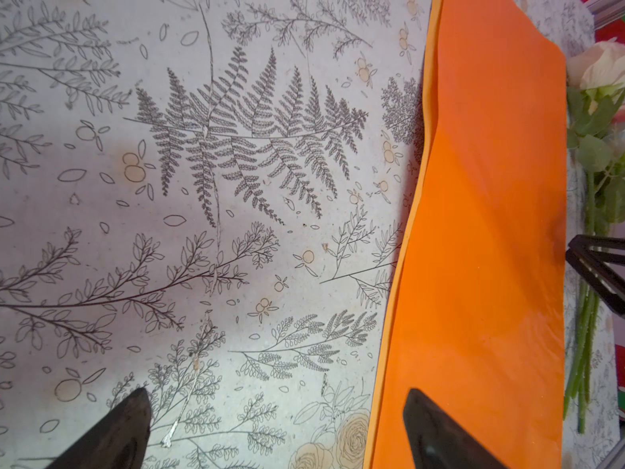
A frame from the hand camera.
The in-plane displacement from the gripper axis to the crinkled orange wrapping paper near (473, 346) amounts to 185 millimetres right and 100 millimetres down.
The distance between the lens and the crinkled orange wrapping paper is 249 millimetres.
